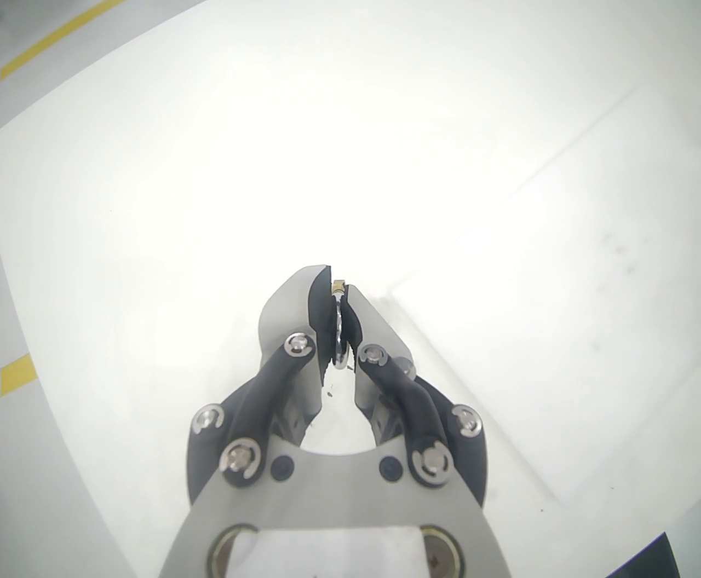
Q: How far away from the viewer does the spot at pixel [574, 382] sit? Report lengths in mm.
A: About 180 millimetres
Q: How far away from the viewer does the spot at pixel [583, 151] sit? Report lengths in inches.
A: About 7.6 inches
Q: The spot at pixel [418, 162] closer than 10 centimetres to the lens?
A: No
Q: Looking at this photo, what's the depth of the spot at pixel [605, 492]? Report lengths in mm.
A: About 173 millimetres
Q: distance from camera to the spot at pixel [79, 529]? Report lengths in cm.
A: About 17.8 centimetres
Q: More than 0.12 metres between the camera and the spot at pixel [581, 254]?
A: Yes
